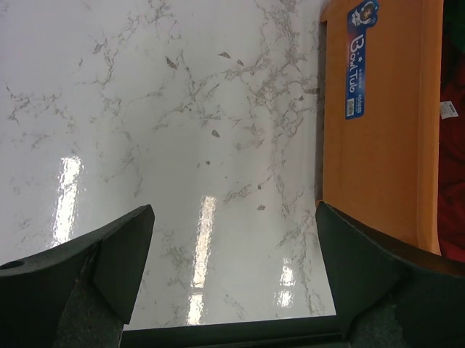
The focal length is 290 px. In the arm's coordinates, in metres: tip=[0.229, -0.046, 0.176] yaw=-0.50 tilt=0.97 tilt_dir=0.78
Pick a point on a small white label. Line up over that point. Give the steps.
Small white label: at (447, 110)
Going straight down, the gripper lands at: (174, 196)
Gap right in the image ≈ 0.342 m
Gap up in the image ≈ 0.108 m
Image right, in the arm's axes = (cos(yaw), sin(yaw)) = (cos(-0.50), sin(-0.50)) = (0.878, -0.479)
Image up, in the arm's axes = (-sin(yaw), cos(yaw)) = (0.479, 0.878)
Move = gap right * image right + gap up * image up = 0.342 * (0.878, -0.479) + 0.108 * (0.479, 0.878) = (0.352, -0.069) m
Goal = tip + move = (0.229, -0.046) + (0.352, -0.069) = (0.581, -0.115) m
Length of the move = sqrt(0.352^2 + (-0.069)^2) = 0.359 m
Lined up before the move (within 0.02 m)? 0.359 >= 0.02, so no
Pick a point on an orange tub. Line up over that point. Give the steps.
Orange tub: at (381, 156)
Going straight down, the gripper lands at: (174, 196)
Gap right in the image ≈ 0.168 m
Gap up in the image ≈ 0.038 m
Image right, in the arm's axes = (cos(yaw), sin(yaw)) = (cos(-0.50), sin(-0.50)) = (0.878, -0.479)
Image up, in the arm's axes = (-sin(yaw), cos(yaw)) = (0.479, 0.878)
Move = gap right * image right + gap up * image up = 0.168 * (0.878, -0.479) + 0.038 * (0.479, 0.878) = (0.166, -0.047) m
Goal = tip + move = (0.229, -0.046) + (0.166, -0.047) = (0.395, -0.093) m
Length of the move = sqrt(0.166^2 + (-0.047)^2) = 0.173 m
Lined up before the move (within 0.02 m)? 0.173 >= 0.02, so no
